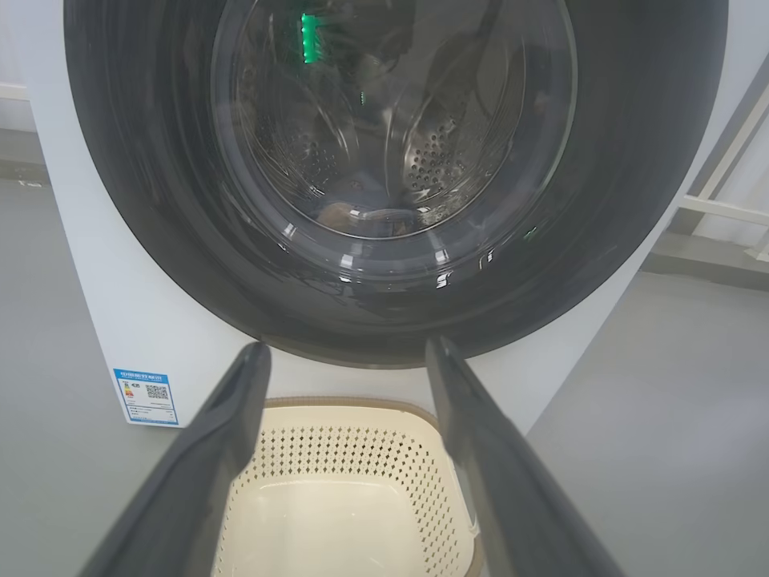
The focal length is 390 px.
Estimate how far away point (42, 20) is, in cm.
26.0
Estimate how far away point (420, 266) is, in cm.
38.0
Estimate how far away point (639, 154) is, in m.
0.290
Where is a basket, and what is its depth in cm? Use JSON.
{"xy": [340, 413], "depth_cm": 47.5}
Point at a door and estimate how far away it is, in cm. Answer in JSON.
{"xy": [152, 201], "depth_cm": 30.6}
